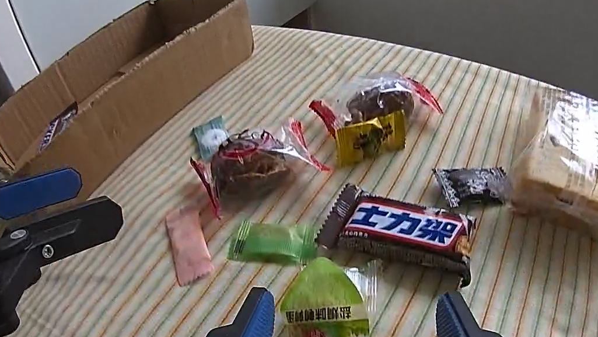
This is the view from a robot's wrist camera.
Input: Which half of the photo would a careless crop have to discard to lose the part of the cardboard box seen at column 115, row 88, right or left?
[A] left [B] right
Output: [A]
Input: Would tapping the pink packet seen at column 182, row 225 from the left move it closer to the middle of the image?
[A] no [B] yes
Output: [B]
